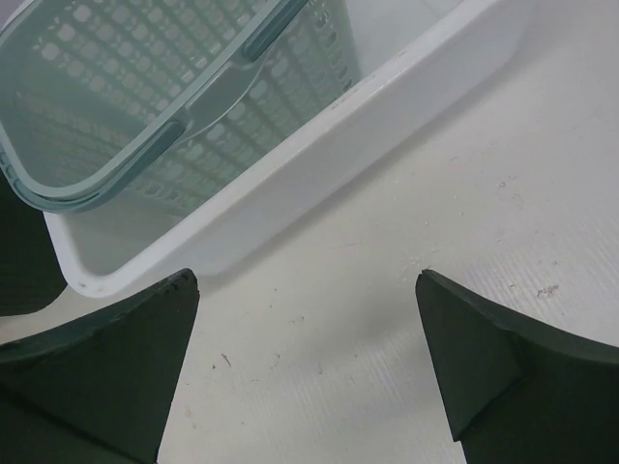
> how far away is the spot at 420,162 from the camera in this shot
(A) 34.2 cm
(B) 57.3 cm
A
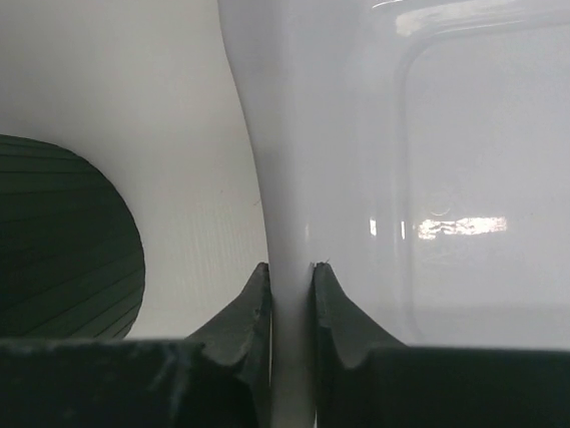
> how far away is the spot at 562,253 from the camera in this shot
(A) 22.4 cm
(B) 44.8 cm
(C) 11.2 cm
A
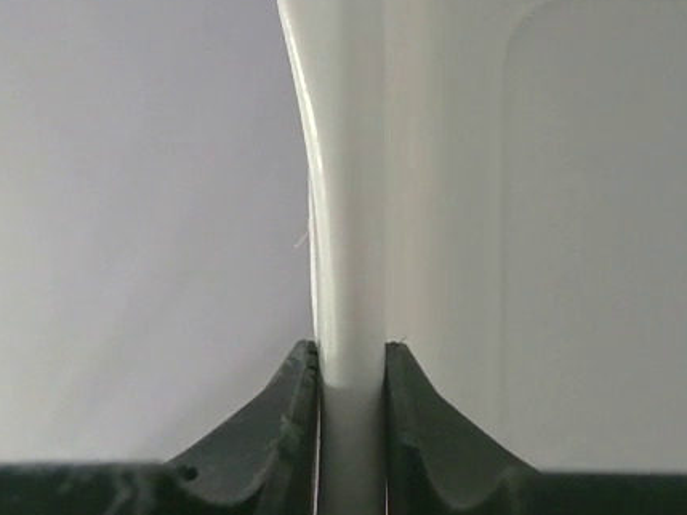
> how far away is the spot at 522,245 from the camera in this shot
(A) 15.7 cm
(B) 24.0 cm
B
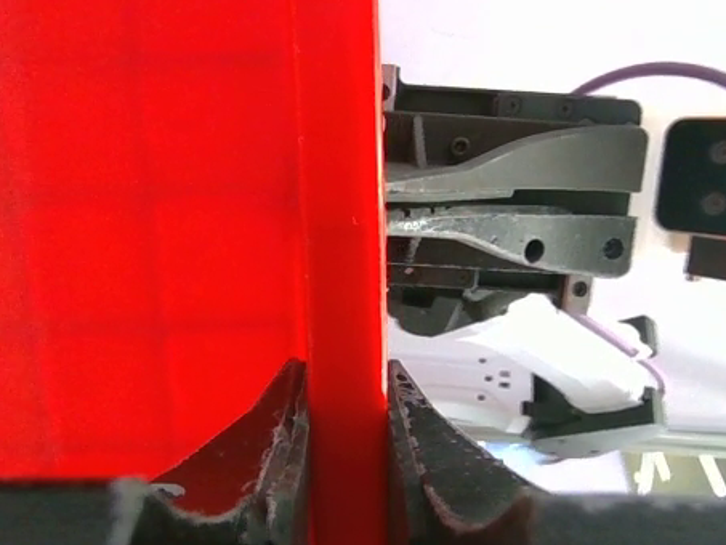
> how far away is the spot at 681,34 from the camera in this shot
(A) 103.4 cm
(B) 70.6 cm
B
